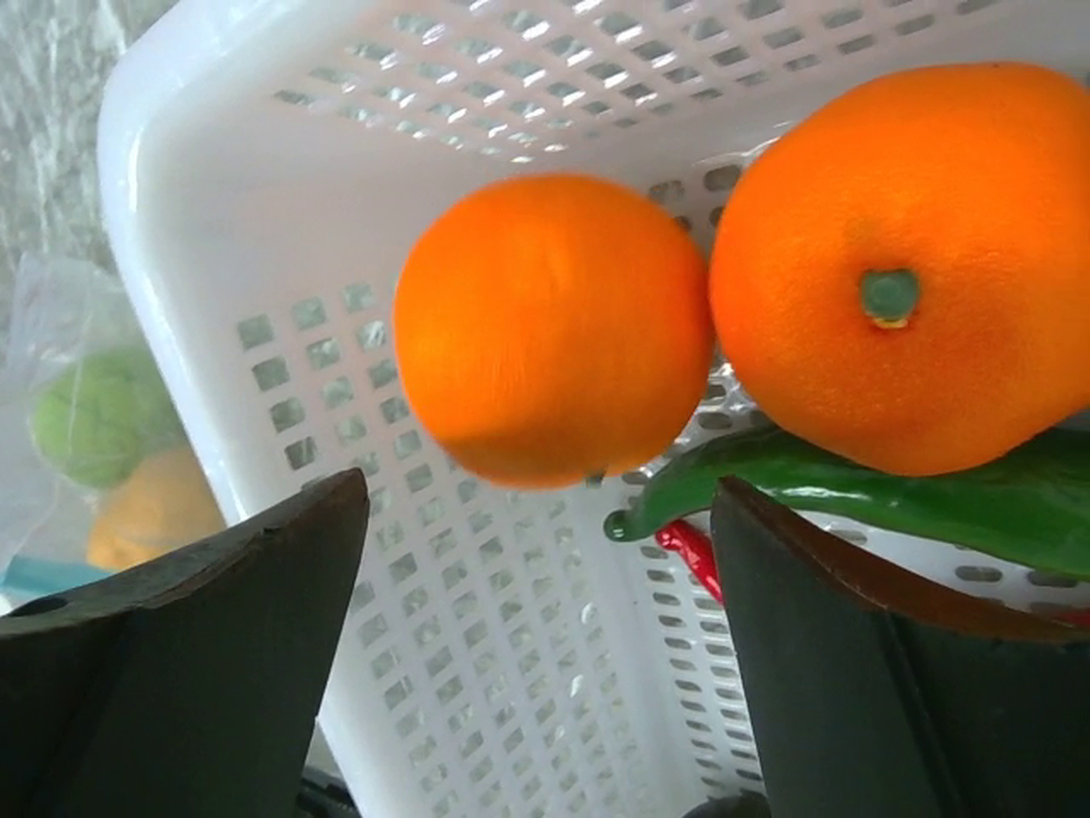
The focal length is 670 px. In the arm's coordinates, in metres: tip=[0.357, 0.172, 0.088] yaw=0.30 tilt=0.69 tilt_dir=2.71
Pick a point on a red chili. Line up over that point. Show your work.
Red chili: pixel (683, 537)
Where the gripper would land: (539, 484)
Error right in the picture ≈ 0.014 m
Error up in the picture ≈ -0.046 m
Picture right, in the arm's axes = (cos(yaw), sin(yaw)) = (cos(0.30), sin(0.30)) = (0.955, 0.296)
Picture up, in the arm's axes = (-sin(yaw), cos(yaw)) = (-0.296, 0.955)
Move = error right × picture right + error up × picture up = 0.014 × (0.955, 0.296) + (-0.046) × (-0.296, 0.955) = (0.027, -0.040) m
Target = tip + move = (0.357, 0.172) + (0.027, -0.040) = (0.384, 0.132) m
Distance to move = √(0.027² + (-0.040)²) = 0.048 m
Already lined up (within 0.02 m)? 0.048 ≥ 0.02, so no
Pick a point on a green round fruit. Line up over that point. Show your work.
Green round fruit: pixel (104, 416)
Where the gripper would land: (539, 484)
Error right in the picture ≈ -0.294 m
Error up in the picture ≈ -0.069 m (measured parallel to the ground, though from here the point appears above the landing spot)
Picture right, in the arm's axes = (cos(yaw), sin(yaw)) = (cos(0.30), sin(0.30)) = (0.955, 0.296)
Picture up, in the arm's axes = (-sin(yaw), cos(yaw)) = (-0.296, 0.955)
Move = error right × picture right + error up × picture up = -0.294 × (0.955, 0.296) + (-0.069) × (-0.296, 0.955) = (-0.260, -0.153) m
Target = tip + move = (0.357, 0.172) + (-0.260, -0.153) = (0.097, 0.019) m
Distance to move = √((-0.260)² + (-0.153)²) = 0.302 m
Already lined up (within 0.02 m)? 0.302 ≥ 0.02, so no
